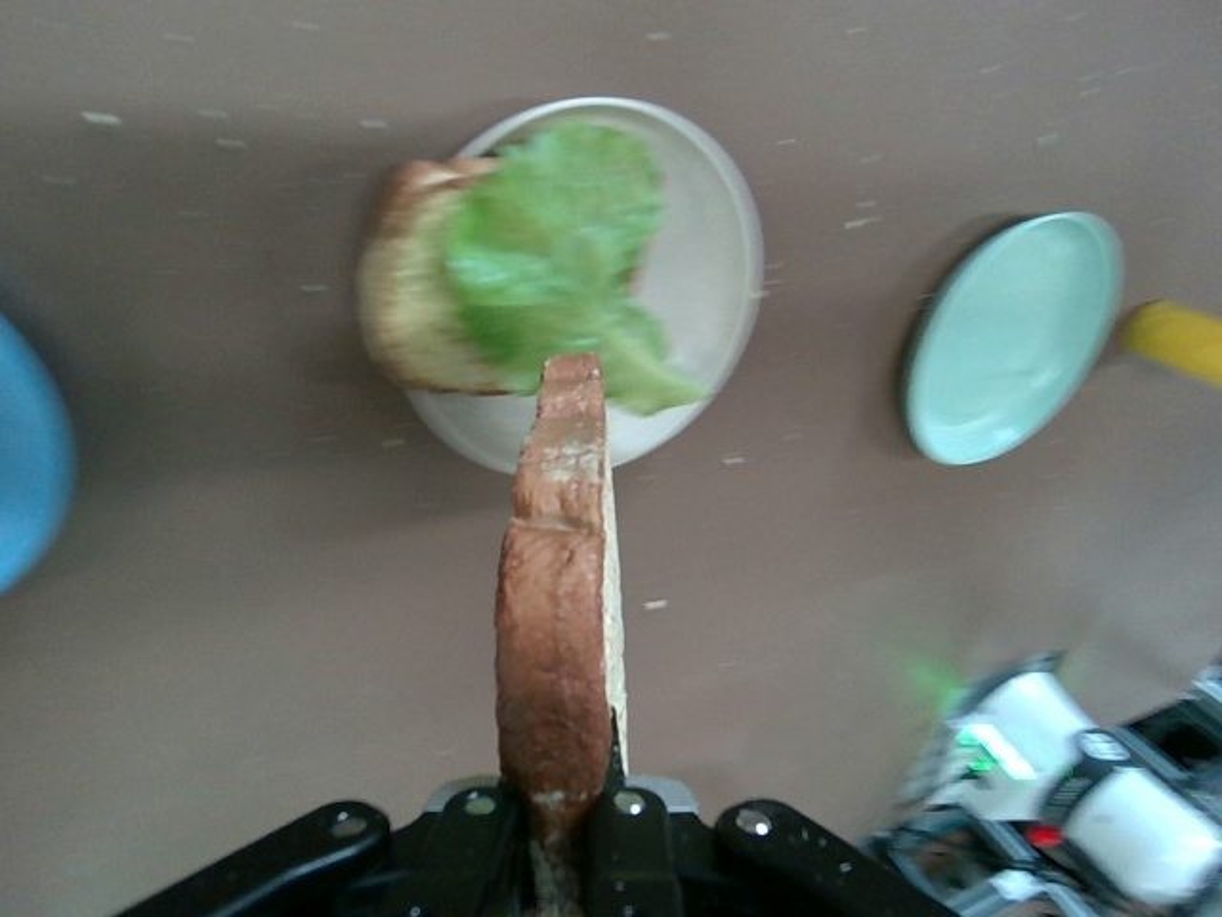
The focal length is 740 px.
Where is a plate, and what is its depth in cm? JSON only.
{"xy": [1012, 339], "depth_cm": 57.8}
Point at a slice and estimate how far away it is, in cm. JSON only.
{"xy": [558, 593], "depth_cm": 11.7}
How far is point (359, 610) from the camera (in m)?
0.442
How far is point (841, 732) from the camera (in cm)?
80.2
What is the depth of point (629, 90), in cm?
36.1
